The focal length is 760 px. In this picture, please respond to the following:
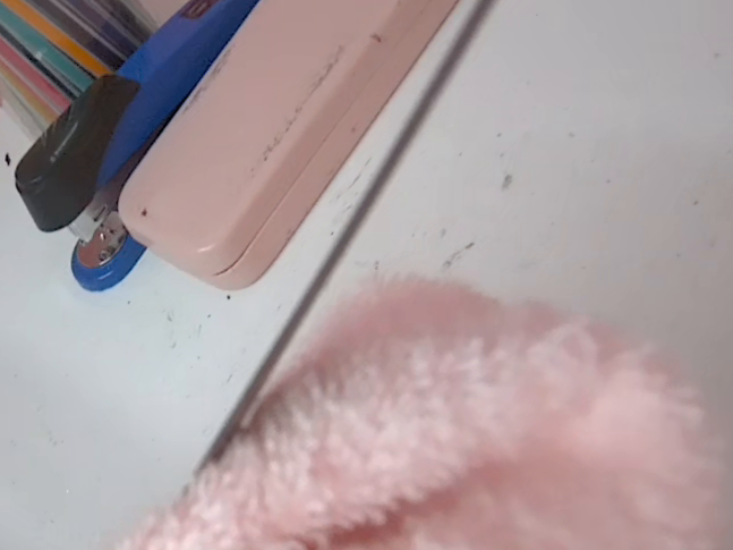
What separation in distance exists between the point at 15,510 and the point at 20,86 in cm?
18.2

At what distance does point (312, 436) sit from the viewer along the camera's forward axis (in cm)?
6.6

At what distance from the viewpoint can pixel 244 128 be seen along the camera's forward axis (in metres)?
0.318

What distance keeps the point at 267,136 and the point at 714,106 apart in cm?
14.2

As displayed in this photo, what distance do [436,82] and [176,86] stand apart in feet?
0.351

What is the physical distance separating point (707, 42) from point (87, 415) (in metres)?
0.250

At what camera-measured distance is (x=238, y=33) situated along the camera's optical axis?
0.350m

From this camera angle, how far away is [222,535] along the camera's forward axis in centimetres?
6.2

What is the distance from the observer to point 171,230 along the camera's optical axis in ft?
0.998

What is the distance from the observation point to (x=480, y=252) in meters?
0.287

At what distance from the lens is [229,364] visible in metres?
0.296

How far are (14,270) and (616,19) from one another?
0.279 meters

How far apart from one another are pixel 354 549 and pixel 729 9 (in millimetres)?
284

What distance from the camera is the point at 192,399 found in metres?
0.293

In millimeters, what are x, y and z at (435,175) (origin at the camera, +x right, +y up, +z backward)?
(21, 33, -313)

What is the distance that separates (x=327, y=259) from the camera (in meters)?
0.307

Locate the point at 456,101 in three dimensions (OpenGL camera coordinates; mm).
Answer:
(29, 59, -329)

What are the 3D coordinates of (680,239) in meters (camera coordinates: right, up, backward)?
(0.087, 0.006, -0.267)
